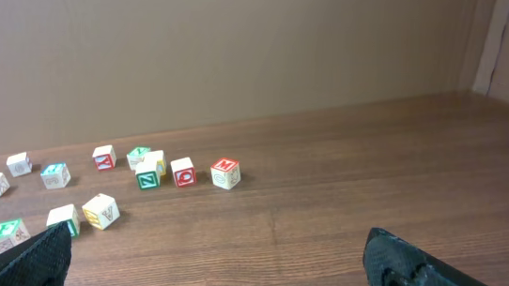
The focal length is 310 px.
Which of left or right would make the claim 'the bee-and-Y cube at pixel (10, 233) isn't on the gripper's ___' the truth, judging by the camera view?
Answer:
Right.
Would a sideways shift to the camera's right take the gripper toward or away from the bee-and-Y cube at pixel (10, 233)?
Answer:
Away from.
